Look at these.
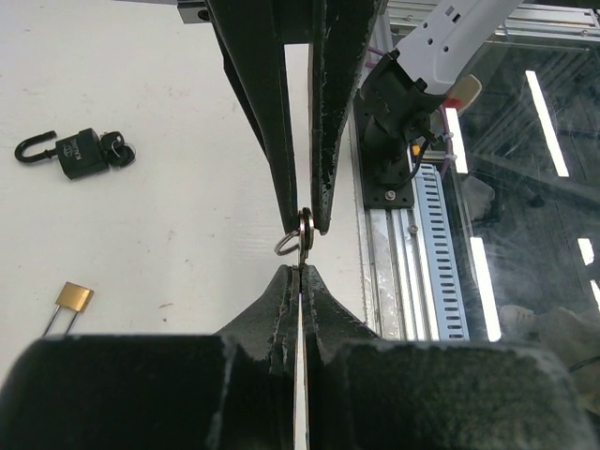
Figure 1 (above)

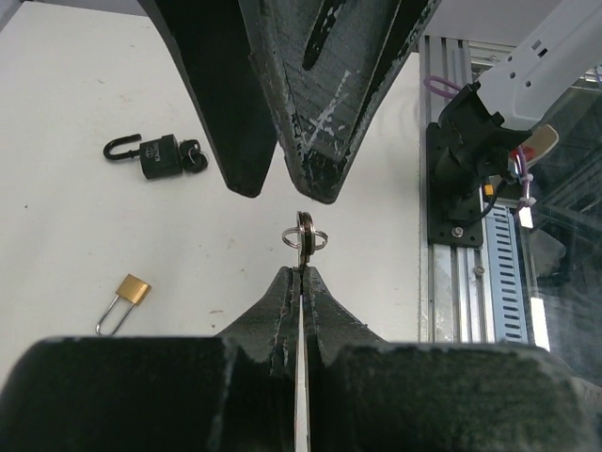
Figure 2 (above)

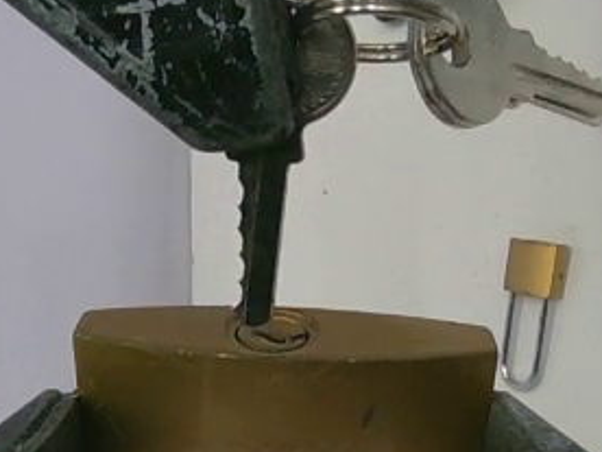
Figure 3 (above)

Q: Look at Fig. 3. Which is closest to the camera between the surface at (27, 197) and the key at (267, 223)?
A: key at (267, 223)
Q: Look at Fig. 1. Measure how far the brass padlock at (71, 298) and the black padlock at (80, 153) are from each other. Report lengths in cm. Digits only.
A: 17.9
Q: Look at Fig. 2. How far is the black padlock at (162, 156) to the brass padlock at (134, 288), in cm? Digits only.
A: 17.5
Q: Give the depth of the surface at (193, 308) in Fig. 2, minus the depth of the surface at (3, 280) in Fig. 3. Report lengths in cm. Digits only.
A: -24.5
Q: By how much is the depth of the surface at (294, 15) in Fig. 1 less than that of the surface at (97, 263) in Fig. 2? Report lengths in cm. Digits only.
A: 34.6
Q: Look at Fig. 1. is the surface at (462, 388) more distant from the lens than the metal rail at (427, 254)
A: no
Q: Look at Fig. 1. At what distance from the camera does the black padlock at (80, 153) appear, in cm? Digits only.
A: 45.0
